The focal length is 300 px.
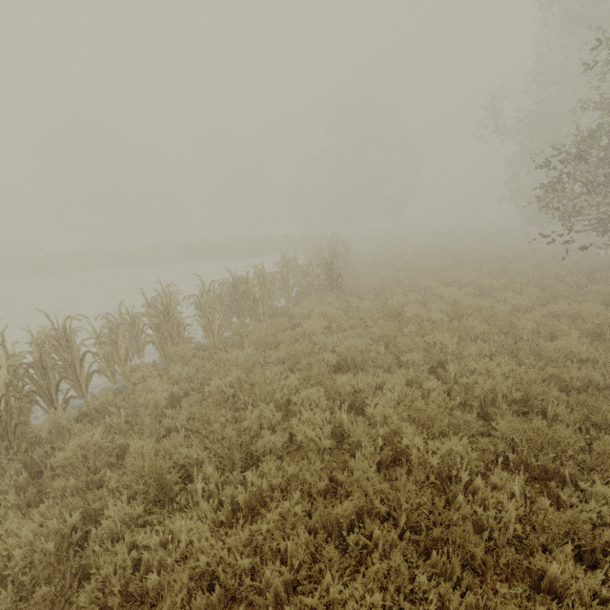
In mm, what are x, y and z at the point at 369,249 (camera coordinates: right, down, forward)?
(5046, -4373, 23922)

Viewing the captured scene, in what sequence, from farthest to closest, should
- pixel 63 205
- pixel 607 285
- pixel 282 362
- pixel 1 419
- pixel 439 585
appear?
pixel 63 205 → pixel 607 285 → pixel 282 362 → pixel 1 419 → pixel 439 585

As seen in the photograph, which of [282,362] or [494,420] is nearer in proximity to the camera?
[494,420]

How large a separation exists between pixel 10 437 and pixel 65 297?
17641 mm

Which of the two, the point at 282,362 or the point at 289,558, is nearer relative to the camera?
the point at 289,558

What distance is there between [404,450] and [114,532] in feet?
11.6

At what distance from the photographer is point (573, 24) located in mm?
16203

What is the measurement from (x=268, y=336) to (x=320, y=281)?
5.70 metres

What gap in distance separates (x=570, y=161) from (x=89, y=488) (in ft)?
47.3

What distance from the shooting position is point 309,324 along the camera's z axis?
7.95 meters

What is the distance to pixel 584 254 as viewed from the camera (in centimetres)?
1569

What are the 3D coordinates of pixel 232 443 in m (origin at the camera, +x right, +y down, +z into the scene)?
(-0.99, 1.89, 4.16)

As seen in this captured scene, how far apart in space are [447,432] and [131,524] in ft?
13.4

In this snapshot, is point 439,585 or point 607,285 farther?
point 607,285

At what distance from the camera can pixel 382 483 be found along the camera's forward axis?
3451 mm

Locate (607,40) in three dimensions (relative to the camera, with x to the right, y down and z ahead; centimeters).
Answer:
(652, -570, 657)

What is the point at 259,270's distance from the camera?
379 inches

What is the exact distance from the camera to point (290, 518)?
310cm

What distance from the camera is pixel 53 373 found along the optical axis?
548cm

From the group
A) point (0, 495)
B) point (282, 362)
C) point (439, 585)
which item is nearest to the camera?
point (439, 585)
